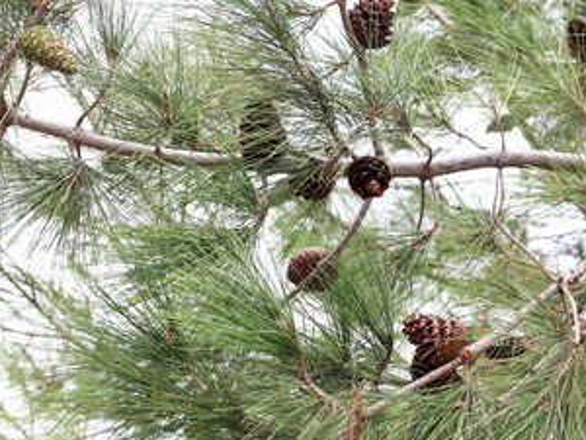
How far into the scene is the closed pine cone at (434, 337), counting from the camera?

1.2 metres

How far away does the point at (360, 173) sit from the point where this was shot?

1.4 metres

If I'm looking through this camera, how far away is the point at (147, 75)?

1.5 metres

Give me the direct distance from the point at (147, 75) to the closed pine cone at (434, 337).

0.5 metres

